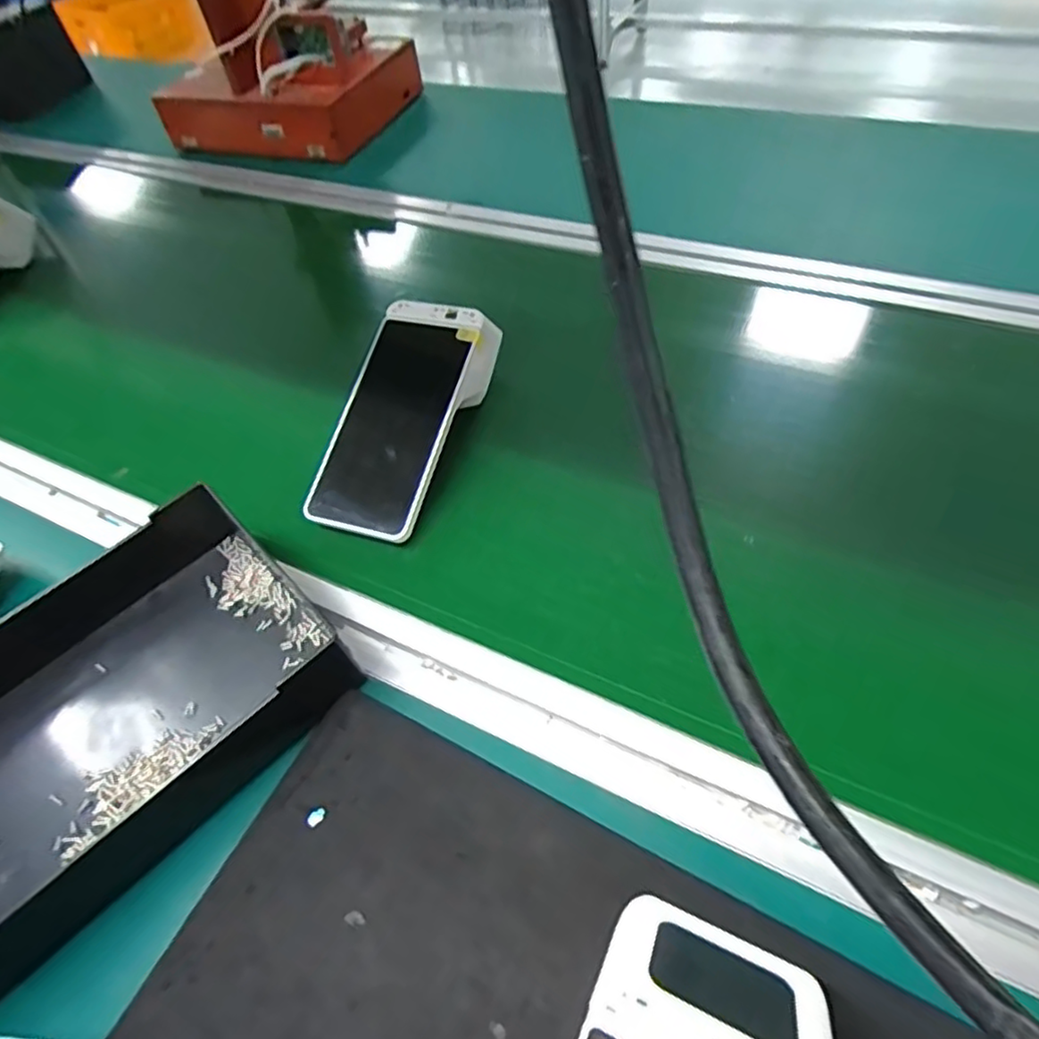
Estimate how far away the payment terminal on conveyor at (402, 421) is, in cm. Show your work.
Edge pixels: (457, 306), (358, 535)
Real span ≈ 18.1 cm
Span in the image = √((457 − 358)² + (535 − 306)²) = 249 px
Focal length ≈ 640 px
Depth = focal length × real span / span in the image = 640 × 18.1 / 249 = 46.5 cm
